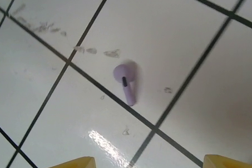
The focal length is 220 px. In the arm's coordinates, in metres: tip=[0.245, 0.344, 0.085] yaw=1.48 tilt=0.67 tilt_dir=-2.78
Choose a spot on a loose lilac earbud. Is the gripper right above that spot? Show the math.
Loose lilac earbud: at (126, 81)
Spot straight below the gripper: (181, 144)
Offset right in the picture ≈ -0.038 m
Offset up in the picture ≈ 0.048 m
Picture right, in the arm's axes = (cos(yaw), sin(yaw)) = (cos(1.48), sin(1.48)) = (0.091, 0.996)
Picture up, in the arm's axes = (-sin(yaw), cos(yaw)) = (-0.996, 0.091)
Move = offset right × picture right + offset up × picture up = -0.038 × (0.091, 0.996) + 0.048 × (-0.996, 0.091) = (-0.051, -0.033) m
Target = tip + move = (0.245, 0.344) + (-0.051, -0.033) = (0.194, 0.311) m
Length of the move = √((-0.051)² + (-0.033)²) = 0.061 m
Lined up (within 0.02 m)? 0.061 ≥ 0.02, so no
